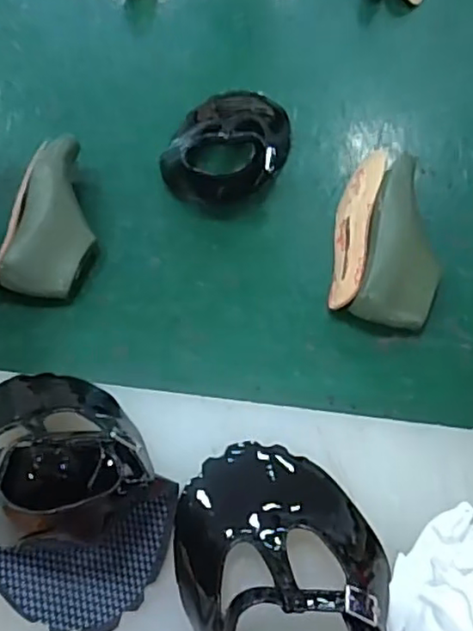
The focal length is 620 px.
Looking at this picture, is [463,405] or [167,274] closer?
[463,405]

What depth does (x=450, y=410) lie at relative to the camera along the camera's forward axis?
549mm

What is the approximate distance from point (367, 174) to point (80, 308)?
1.039 ft

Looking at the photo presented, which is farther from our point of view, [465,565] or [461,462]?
[461,462]

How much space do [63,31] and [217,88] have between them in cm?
25.3

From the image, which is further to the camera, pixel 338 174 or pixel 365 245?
pixel 338 174

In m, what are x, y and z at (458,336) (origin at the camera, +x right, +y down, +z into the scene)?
(0.208, 0.020, 0.581)

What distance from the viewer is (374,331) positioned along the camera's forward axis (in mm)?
585

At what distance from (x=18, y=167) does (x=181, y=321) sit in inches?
10.12

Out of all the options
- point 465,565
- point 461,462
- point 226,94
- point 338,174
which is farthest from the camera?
point 226,94

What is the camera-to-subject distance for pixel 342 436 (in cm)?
49.1

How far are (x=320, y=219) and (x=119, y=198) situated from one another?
0.218 meters

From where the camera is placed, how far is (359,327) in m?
0.587

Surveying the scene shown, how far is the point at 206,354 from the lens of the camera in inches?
23.13

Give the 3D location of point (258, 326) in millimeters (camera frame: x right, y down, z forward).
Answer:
(21, 11, 604)

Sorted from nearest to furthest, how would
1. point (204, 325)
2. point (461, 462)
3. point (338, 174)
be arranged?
point (461, 462)
point (204, 325)
point (338, 174)

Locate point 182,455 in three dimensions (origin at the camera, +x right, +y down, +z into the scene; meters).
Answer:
(-0.042, 0.109, 0.482)

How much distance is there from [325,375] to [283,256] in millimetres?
144

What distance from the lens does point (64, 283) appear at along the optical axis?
0.606 meters

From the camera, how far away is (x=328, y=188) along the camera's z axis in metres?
0.678

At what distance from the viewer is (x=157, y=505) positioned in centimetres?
45.9

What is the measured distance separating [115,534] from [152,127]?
0.477 metres

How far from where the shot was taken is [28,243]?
608 mm
